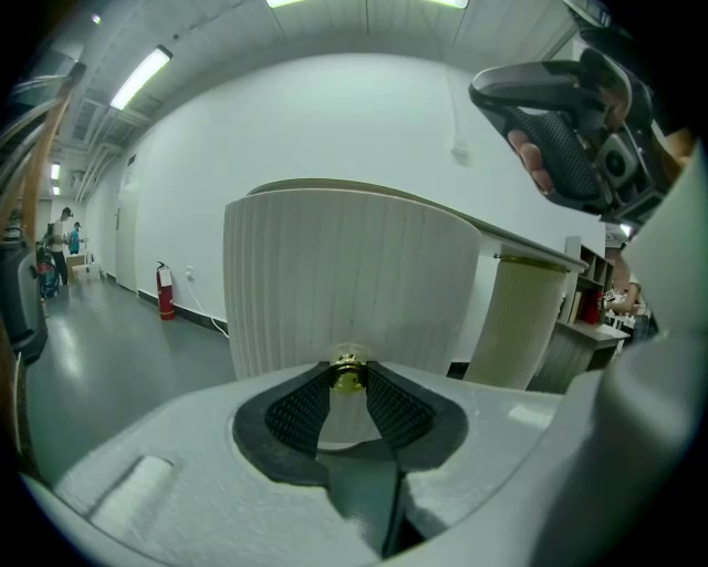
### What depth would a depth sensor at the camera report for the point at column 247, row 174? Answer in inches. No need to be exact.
The point at column 247, row 174 sits about 33 inches away.

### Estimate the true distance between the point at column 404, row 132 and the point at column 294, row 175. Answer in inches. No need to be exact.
26 inches or so.

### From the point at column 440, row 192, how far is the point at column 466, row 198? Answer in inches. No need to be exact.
About 6 inches.

